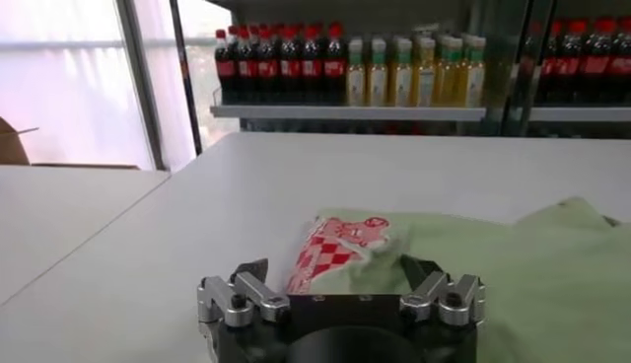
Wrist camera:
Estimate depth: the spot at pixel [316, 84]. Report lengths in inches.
41.2 inches.
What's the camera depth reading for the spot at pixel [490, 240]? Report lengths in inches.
10.8 inches.
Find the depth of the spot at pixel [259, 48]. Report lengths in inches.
40.3 inches.
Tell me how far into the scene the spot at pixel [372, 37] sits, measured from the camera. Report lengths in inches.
44.0 inches.
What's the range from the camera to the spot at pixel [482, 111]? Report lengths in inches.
38.9 inches.
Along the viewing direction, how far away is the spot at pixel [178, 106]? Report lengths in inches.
72.5 inches.
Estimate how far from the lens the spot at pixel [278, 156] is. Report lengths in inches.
18.4 inches.
